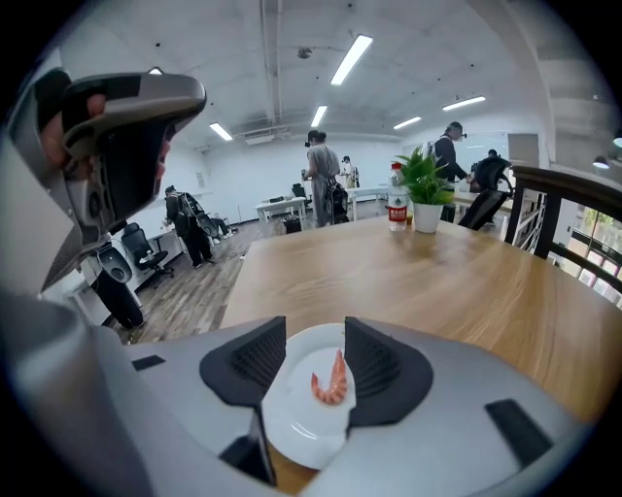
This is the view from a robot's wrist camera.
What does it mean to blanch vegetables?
Boil briefly, then cool in ice water
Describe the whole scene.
A gripper with black jaws is held over a white plate with a shrimp on it, on a wooden table that also has a bottle and a potted plant. Behind it is a bright white room with ceiling lights, where several people are standing near other tables. Another gripper-like device is held up at the left.
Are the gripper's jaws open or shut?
The gripper's jaws are open.
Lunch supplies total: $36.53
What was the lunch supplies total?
The lunch supplies total was $36.53.
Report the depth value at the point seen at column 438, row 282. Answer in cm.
24.1
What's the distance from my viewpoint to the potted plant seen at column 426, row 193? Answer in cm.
40.9
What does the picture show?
It shows a gripper's view of a shrimp on a white plate on a wooden table, with people in a bright room behind.
